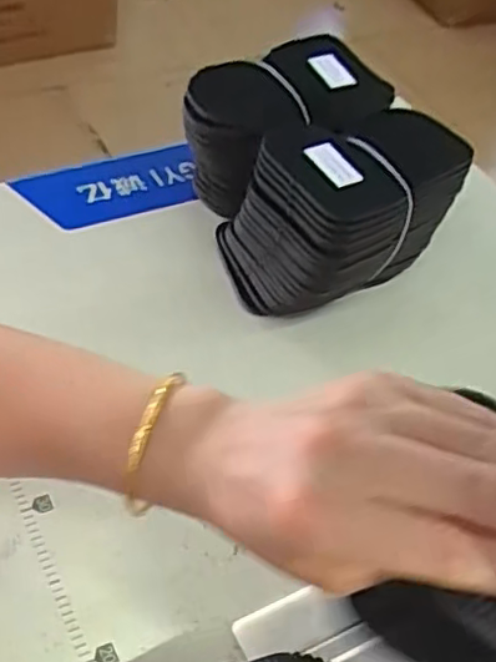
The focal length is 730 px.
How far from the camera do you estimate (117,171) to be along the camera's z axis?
0.639 meters

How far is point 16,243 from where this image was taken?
0.590 m

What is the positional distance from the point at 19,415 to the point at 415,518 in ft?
0.569

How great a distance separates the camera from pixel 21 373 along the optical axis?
306 millimetres

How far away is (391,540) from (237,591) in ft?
0.634

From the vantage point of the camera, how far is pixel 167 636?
0.363 meters

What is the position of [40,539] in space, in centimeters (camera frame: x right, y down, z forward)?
(-11.7, 11.6, 39.0)

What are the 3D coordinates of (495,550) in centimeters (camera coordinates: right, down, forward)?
(7.1, 6.3, 21.1)

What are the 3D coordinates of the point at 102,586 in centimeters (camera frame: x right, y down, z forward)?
(-7.8, 13.8, 37.5)

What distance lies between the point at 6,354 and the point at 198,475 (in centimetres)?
10.5

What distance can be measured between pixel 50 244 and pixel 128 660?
0.349 meters

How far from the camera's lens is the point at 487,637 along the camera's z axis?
0.207m

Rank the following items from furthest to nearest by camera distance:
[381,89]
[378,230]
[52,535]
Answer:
[381,89] → [378,230] → [52,535]

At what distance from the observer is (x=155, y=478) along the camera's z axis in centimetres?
28.0

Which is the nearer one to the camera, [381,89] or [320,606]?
[320,606]

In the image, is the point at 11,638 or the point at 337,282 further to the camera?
the point at 337,282

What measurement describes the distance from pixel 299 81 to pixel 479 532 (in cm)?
43.4

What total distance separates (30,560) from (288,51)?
41.8 centimetres

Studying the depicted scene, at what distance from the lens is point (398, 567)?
0.214 metres

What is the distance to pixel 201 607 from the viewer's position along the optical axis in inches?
14.77

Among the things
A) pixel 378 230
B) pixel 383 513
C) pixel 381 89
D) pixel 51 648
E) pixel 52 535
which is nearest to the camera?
pixel 383 513

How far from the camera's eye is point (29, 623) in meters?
0.355

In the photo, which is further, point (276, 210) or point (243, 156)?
point (243, 156)
